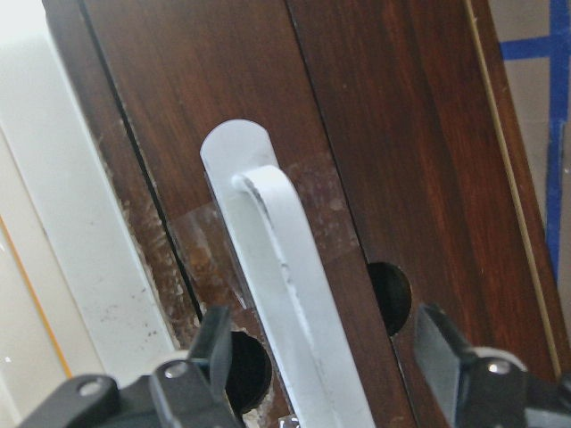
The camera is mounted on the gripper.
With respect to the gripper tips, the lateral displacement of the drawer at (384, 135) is 31 mm to the right.
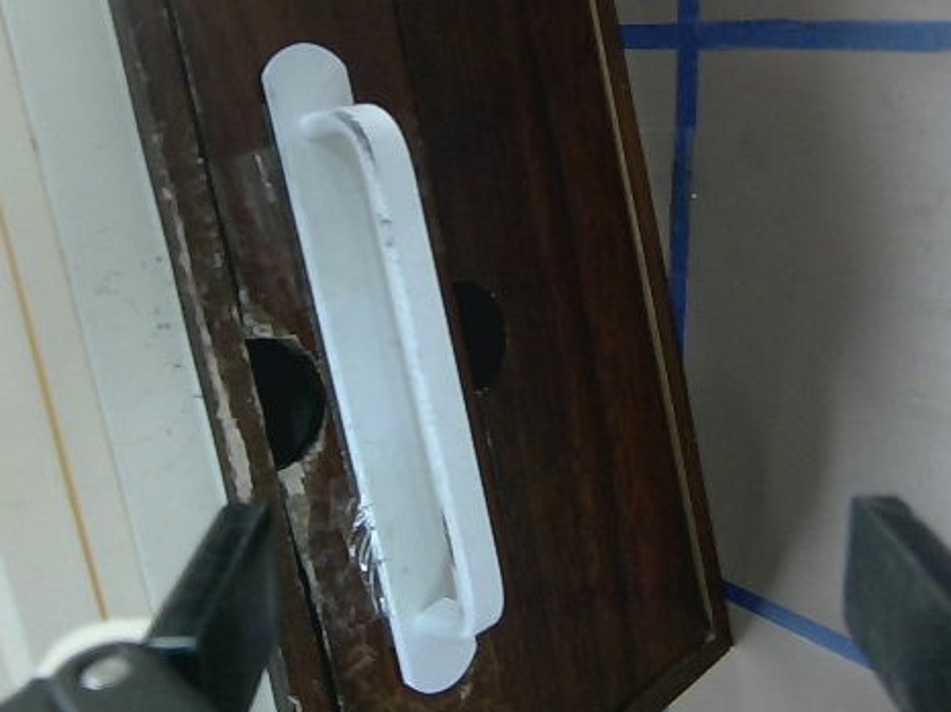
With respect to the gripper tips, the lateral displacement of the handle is 46 mm to the left.
